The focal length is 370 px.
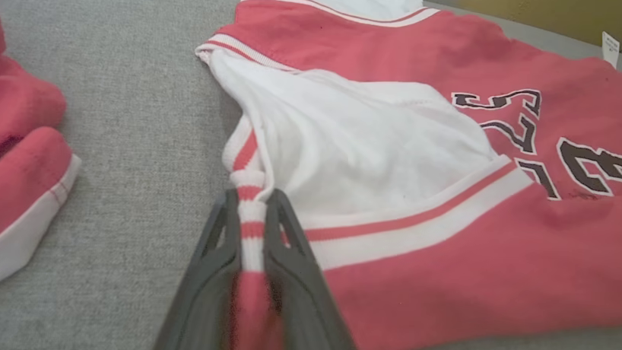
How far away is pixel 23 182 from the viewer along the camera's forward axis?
0.104 m

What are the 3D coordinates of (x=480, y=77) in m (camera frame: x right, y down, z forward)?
(0.114, -0.066, 0.269)

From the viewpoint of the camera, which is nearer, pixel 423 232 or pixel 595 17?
pixel 423 232

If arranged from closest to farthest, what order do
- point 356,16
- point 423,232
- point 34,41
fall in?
point 423,232 < point 34,41 < point 356,16

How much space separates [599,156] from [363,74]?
0.157 metres

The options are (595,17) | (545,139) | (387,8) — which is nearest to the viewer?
(545,139)

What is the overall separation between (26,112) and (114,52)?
0.076m

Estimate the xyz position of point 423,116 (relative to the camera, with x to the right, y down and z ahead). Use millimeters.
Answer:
(51, -27, 180)

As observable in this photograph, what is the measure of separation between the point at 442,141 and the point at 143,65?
149 mm

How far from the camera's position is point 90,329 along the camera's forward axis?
0.105 metres

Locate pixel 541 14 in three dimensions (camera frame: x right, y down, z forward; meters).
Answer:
(0.361, -0.254, 0.632)

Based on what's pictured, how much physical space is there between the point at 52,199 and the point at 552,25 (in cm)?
75.5

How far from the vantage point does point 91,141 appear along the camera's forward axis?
5.55 inches

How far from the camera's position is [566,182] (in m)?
0.225

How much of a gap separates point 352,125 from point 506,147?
0.108 meters

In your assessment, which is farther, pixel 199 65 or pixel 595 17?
pixel 595 17

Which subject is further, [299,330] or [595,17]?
[595,17]

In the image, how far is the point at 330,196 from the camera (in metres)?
0.134

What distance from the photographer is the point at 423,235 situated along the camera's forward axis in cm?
14.4

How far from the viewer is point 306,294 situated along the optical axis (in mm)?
72

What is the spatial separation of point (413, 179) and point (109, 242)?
11.9cm

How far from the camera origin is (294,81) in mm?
166

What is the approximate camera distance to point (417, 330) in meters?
0.128
